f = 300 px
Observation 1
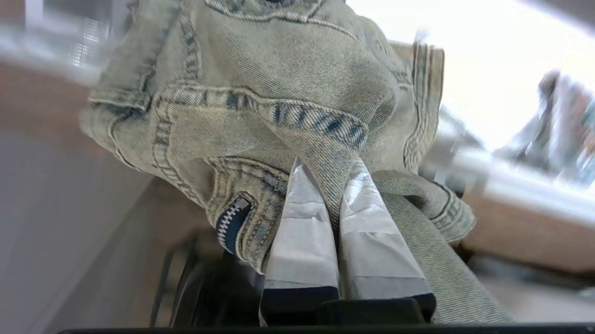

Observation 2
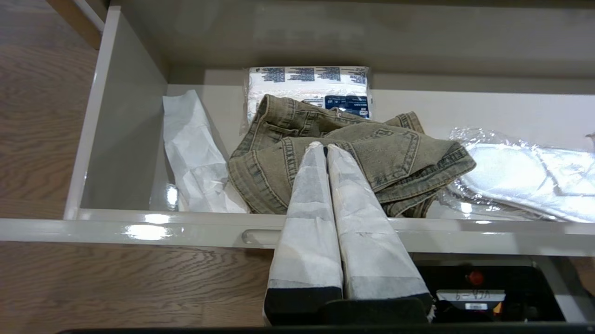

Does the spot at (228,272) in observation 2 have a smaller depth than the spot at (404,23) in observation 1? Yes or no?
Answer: No.
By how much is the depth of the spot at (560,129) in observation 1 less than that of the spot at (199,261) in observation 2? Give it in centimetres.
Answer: 34.3 centimetres.
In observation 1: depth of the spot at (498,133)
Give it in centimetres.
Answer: 54.4 centimetres.
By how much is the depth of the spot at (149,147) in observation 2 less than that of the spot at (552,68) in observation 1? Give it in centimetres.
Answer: 9.2 centimetres.
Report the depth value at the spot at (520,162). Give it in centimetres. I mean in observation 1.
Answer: 56.0 centimetres.
